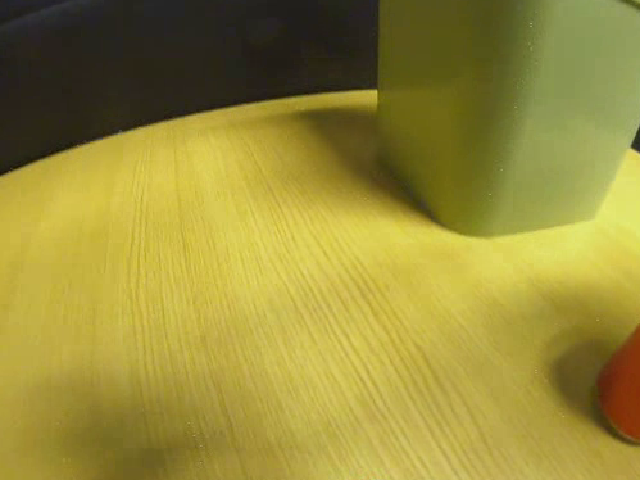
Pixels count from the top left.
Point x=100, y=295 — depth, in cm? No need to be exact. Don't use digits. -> twenty-four centimetres
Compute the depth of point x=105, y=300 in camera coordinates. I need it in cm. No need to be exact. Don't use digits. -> twenty-four centimetres
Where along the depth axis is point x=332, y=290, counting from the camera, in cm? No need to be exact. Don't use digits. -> twenty-four centimetres
